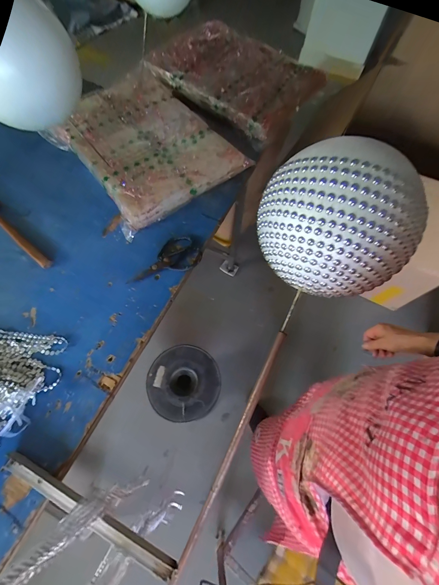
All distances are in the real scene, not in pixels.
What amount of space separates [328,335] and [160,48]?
1.634m

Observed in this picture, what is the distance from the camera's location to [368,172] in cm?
26.7

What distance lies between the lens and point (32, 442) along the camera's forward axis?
1.602ft

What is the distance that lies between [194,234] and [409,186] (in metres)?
0.486

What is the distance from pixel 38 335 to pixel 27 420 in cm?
16.7

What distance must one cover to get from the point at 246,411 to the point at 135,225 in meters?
0.520

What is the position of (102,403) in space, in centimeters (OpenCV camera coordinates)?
(-22.3, 21.2, 51.3)

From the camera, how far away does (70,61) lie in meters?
0.486

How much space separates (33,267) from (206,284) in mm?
886

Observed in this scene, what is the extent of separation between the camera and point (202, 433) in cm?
114.2

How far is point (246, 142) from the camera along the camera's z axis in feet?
2.880

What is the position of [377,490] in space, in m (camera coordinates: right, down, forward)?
(0.118, 0.149, 0.202)

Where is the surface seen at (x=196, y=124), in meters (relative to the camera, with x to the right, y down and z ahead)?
(-0.070, -0.504, 0.805)

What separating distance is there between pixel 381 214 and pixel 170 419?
1.002m

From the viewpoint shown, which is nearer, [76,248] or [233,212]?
[76,248]

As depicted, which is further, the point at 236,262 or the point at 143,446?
the point at 236,262

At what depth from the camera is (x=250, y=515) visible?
36.34 inches

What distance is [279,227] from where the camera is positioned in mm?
311

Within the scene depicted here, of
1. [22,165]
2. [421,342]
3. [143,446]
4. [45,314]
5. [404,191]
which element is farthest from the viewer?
[143,446]

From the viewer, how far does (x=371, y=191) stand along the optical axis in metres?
0.265

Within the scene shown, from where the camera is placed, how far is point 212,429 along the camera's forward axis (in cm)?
115.2

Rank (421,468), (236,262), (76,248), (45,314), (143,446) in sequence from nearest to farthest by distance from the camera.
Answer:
(421,468), (45,314), (76,248), (143,446), (236,262)

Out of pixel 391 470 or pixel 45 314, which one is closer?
pixel 391 470
